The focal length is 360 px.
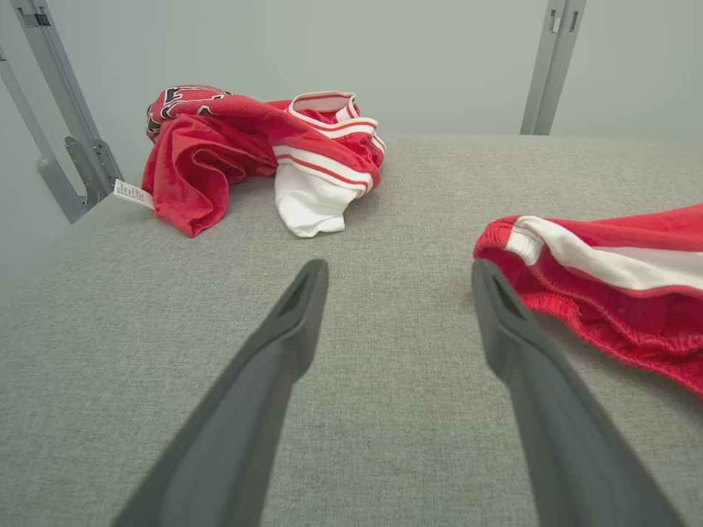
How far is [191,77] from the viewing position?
698 mm

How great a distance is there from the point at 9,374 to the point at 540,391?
0.871ft

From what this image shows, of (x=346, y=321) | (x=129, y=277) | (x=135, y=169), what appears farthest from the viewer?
(x=135, y=169)

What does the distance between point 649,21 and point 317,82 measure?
0.66 m

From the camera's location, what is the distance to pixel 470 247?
255 mm

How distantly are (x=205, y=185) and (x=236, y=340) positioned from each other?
14.2cm

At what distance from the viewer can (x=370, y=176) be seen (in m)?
0.27

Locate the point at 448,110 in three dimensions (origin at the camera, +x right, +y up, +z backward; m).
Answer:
(0.204, 0.323, -0.726)

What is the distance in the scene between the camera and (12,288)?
0.26 meters

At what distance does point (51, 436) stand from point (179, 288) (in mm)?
98

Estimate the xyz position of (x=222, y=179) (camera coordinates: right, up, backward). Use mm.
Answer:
(-101, 67, -292)

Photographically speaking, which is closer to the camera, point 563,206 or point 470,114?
point 563,206

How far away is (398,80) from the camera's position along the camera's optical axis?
691 millimetres

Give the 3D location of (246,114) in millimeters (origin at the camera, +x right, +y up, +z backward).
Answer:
(-84, 120, -292)

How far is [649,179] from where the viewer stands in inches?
12.62

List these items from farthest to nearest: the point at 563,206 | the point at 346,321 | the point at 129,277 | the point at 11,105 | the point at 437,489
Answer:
1. the point at 11,105
2. the point at 563,206
3. the point at 129,277
4. the point at 346,321
5. the point at 437,489

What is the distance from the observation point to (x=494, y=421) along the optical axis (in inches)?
6.73

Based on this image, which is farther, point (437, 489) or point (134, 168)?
point (134, 168)

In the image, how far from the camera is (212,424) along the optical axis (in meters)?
0.07

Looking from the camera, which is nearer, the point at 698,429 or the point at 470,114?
the point at 698,429

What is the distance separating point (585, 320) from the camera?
0.630 feet

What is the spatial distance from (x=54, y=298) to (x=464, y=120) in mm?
738

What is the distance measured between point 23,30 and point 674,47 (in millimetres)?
1222
